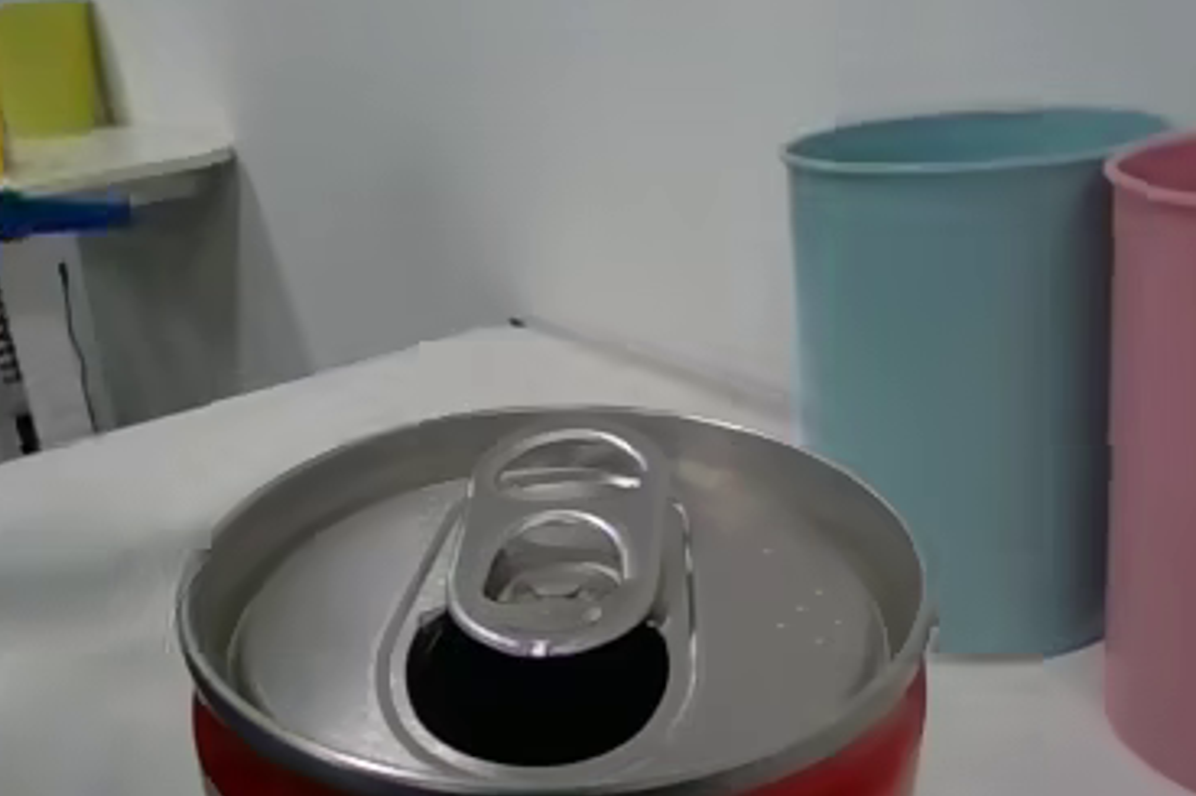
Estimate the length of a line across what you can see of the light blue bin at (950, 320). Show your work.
Real span ≈ 26.3 cm
Edges: (974, 111), (990, 654)
Apparent span = √((990 − 974)² + (654 − 111)²) = 543 px
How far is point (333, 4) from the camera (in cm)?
133.7
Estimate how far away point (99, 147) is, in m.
1.940
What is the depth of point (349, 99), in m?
1.365
